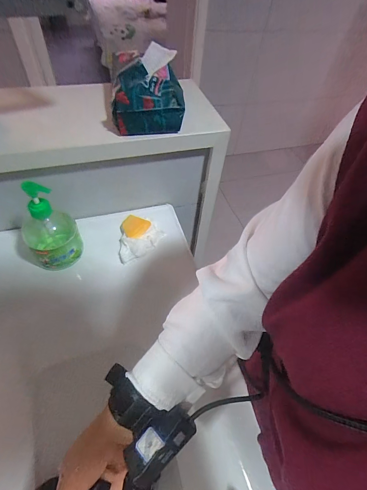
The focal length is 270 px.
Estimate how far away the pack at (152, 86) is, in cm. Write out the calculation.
Edge pixels: (152, 42), (152, 134)
True size ≈ 16.3 cm
Size in pixels = 134 − 42 = 92 px
Depth = focal length × true size ÷ size in pixels = 270 × 16.3 ÷ 92 = 47.8 cm
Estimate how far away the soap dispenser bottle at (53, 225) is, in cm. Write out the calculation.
Edge pixels: (21, 183), (74, 263)
True size ≈ 16.1 cm
Size in pixels = √((74 − 21)² + (263 − 183)²) = 96 px
Depth = focal length × true size ÷ size in pixels = 270 × 16.1 ÷ 96 = 45.3 cm
